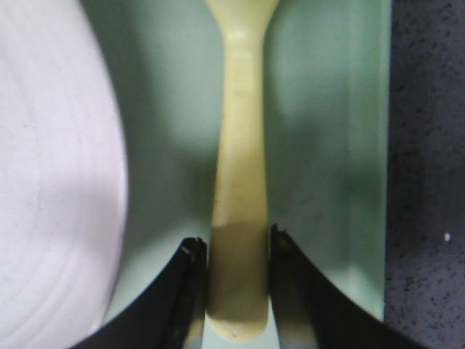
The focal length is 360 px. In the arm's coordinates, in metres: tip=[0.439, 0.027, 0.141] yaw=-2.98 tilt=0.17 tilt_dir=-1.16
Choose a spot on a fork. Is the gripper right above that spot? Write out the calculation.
Fork: pixel (239, 189)
Spot straight below the gripper: (239, 264)
Offset right in the picture ≈ 0.000 m
Offset up in the picture ≈ 0.024 m
Picture right, in the arm's axes = (cos(yaw), sin(yaw)) = (cos(-2.98), sin(-2.98)) = (-0.987, -0.161)
Picture up, in the arm's axes = (-sin(yaw), cos(yaw)) = (0.161, -0.987)
Move = offset right × picture right + offset up × picture up = 0.000 × (-0.987, -0.161) + 0.024 × (0.161, -0.987) = (0.004, -0.024) m
Target = tip + move = (0.439, 0.027) + (0.004, -0.024) = (0.443, 0.003) m
Length of the move = √(0.004² + (-0.024)²) = 0.024 m
Lined up (within 0.02 m)? 0.024 ≥ 0.02, so no
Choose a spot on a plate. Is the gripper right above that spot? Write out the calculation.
Plate: pixel (50, 182)
Spot straight below the gripper: (239, 264)
Offset right in the picture ≈ -0.068 m
Offset up in the picture ≈ 0.024 m
Picture right, in the arm's axes = (cos(yaw), sin(yaw)) = (cos(-2.98), sin(-2.98)) = (-0.987, -0.161)
Picture up, in the arm's axes = (-sin(yaw), cos(yaw)) = (0.161, -0.987)
Move = offset right × picture right + offset up × picture up = -0.068 × (-0.987, -0.161) + 0.024 × (0.161, -0.987) = (0.071, -0.013) m
Target = tip + move = (0.439, 0.027) + (0.071, -0.013) = (0.510, 0.014) m
Length of the move = √(0.071² + (-0.013)²) = 0.072 m
Lined up (within 0.02 m)? 0.072 ≥ 0.02, so no
